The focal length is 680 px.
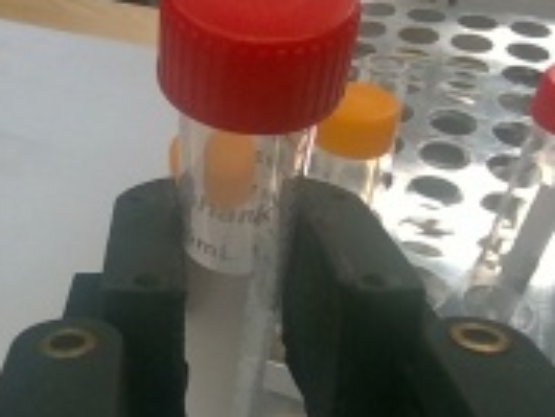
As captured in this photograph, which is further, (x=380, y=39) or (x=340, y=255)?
(x=380, y=39)

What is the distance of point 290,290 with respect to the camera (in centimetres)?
9.3

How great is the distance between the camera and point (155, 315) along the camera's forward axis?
0.073 metres

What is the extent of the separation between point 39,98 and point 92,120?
0.044 meters

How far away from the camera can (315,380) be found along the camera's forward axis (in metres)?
0.085

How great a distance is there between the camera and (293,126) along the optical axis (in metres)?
0.067

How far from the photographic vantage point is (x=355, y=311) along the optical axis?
0.247 feet

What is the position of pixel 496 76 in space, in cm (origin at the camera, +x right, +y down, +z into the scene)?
(9.0, -5.4, 30.2)

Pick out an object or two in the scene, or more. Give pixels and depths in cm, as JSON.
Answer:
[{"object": "red-capped tube", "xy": [243, 183], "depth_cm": 7.3}]

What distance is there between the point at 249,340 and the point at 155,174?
0.273 m

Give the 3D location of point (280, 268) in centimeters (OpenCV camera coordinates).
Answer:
(0.0, 0.8, 9.0)

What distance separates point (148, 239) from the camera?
0.080 metres

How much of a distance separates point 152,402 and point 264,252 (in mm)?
22

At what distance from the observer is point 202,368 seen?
0.307 feet

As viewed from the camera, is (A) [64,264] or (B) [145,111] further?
(B) [145,111]

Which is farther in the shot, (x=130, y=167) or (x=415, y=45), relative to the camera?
(x=130, y=167)

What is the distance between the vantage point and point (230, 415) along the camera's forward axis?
9.6 centimetres
